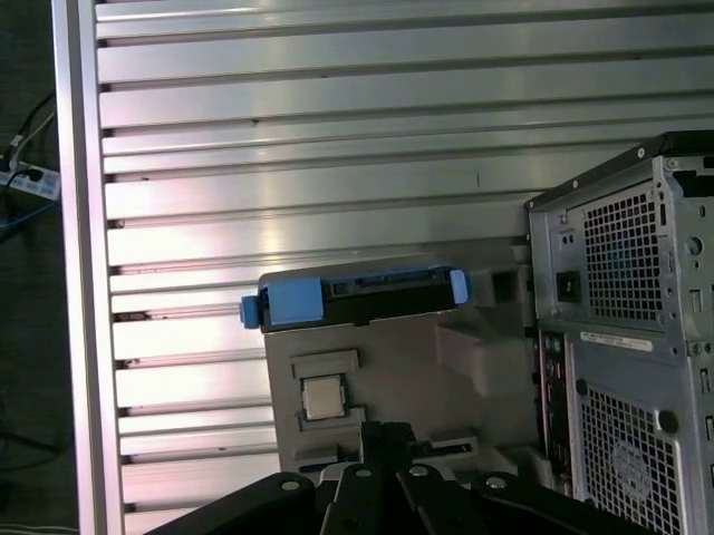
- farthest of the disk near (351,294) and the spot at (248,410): spot at (248,410)
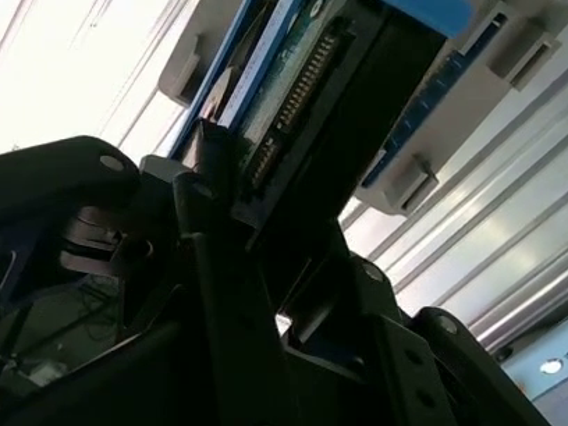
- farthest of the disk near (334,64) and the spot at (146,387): disk near (334,64)
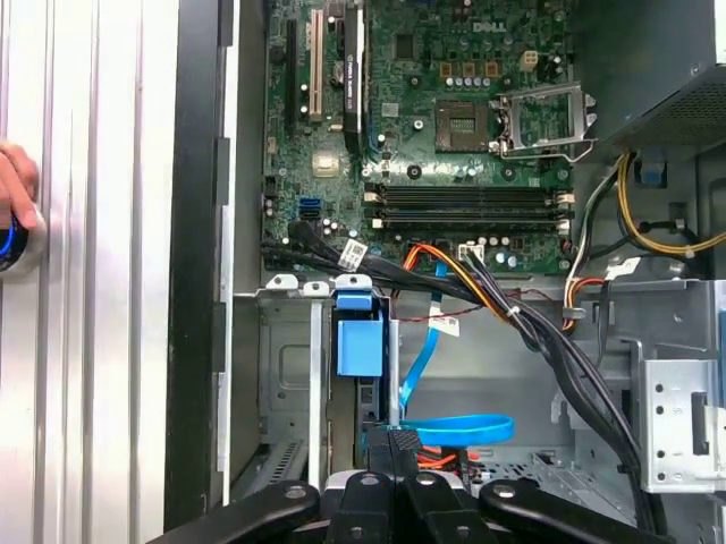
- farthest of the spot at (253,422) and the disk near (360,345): spot at (253,422)
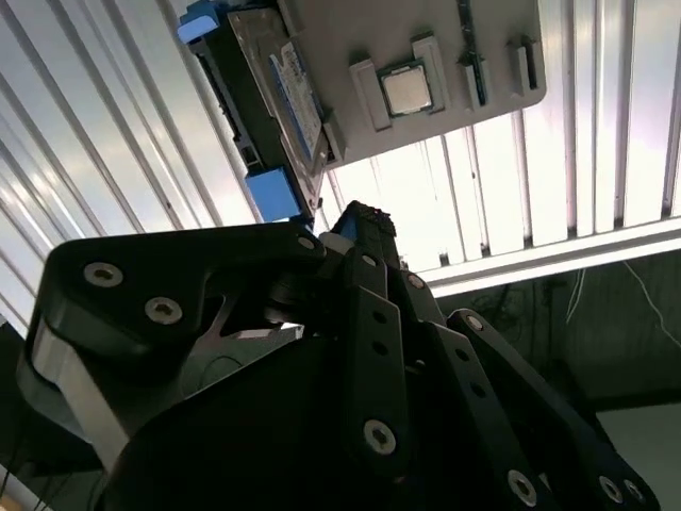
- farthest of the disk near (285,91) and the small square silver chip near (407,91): small square silver chip
